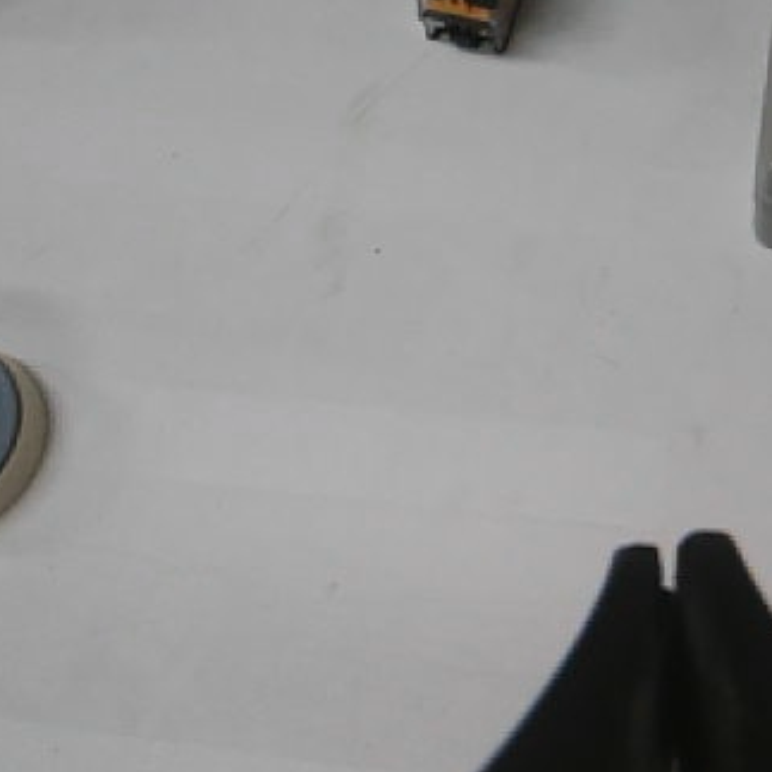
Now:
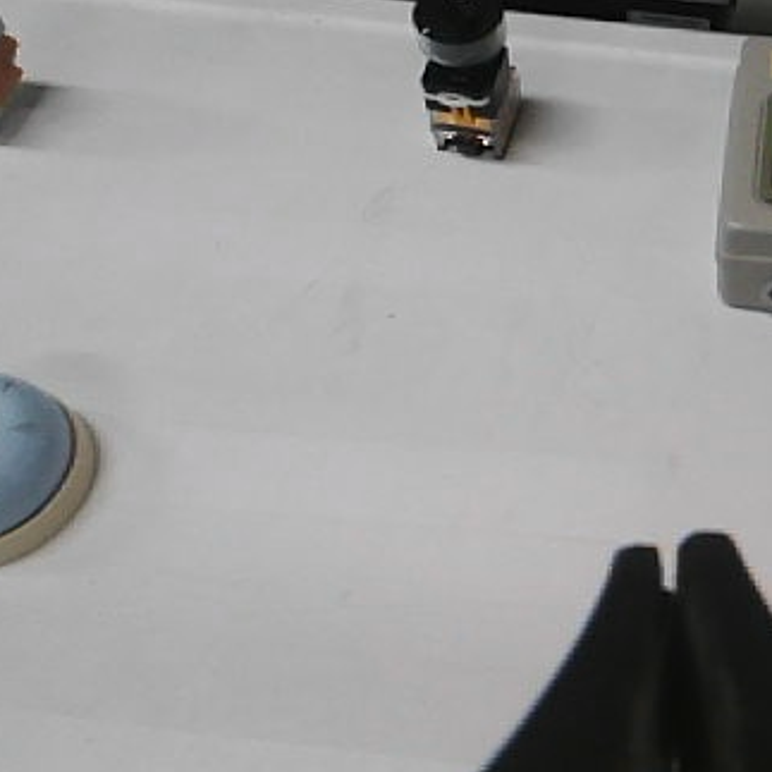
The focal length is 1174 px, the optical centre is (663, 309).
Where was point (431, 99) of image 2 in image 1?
out of view
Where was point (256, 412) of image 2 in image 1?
[226, 365]
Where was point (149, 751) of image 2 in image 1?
[121, 765]
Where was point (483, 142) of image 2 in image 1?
[481, 32]
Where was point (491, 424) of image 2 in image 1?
[493, 385]
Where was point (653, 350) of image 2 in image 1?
[678, 297]
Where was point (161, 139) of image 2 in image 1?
[102, 17]
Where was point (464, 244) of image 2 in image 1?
[461, 161]
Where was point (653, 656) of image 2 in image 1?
on the gripper
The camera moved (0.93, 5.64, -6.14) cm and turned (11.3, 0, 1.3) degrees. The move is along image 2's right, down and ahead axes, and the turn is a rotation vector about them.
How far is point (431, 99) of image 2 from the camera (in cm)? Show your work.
In image 1: out of view, so can't triangulate
Estimated depth ~ 46.5 cm
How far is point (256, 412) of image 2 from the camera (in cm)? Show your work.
In image 1: (226, 365)
Lens distortion: small
Without the rotation = (226, 365) rotated by (-11.3, 0, -1.3) degrees = (217, 613)
Disparity in y = 613 - 412 = 201 px
Pixels from centre = 613 - 309 = 304 px
Depth = (focal length * move down - pixels from centre * move ahead) / disparity = (1174 * 5.64 - 304 * (-6.14)) / 201 = (6621.36 - (-1866.56)) / 201 = 8487.92 / 201 = 42.2 cm
